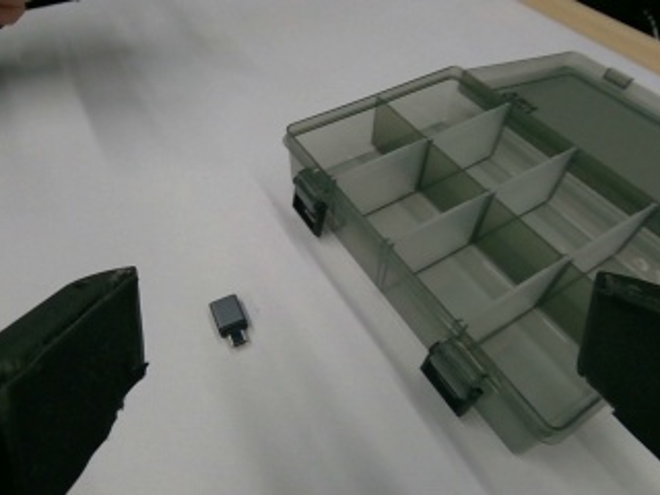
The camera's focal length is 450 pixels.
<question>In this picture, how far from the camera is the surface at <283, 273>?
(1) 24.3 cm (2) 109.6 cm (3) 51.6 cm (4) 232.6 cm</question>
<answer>(1) 24.3 cm</answer>
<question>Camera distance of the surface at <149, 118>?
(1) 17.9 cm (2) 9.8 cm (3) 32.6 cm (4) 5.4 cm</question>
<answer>(3) 32.6 cm</answer>
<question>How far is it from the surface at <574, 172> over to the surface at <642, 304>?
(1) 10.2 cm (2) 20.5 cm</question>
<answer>(2) 20.5 cm</answer>
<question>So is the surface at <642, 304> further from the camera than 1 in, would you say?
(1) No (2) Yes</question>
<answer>(2) Yes</answer>
